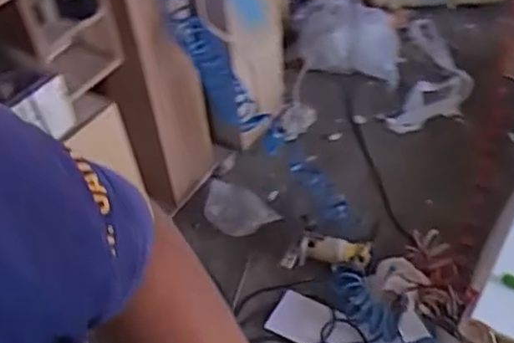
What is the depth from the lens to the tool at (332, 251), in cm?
173.0
